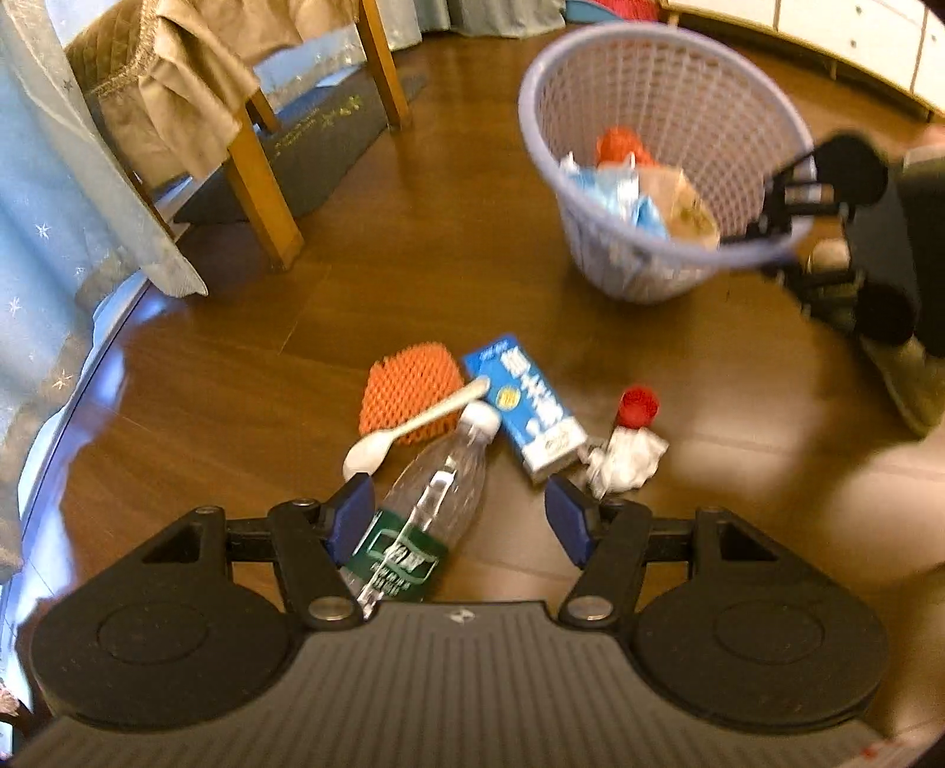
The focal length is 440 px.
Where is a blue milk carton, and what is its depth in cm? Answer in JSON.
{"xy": [546, 436], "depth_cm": 33.0}
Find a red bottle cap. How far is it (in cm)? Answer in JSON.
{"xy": [638, 409], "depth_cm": 36.1}
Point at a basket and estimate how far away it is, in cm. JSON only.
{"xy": [707, 113], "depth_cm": 31.0}
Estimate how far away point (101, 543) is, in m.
0.363
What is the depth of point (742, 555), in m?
0.075
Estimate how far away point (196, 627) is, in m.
0.048
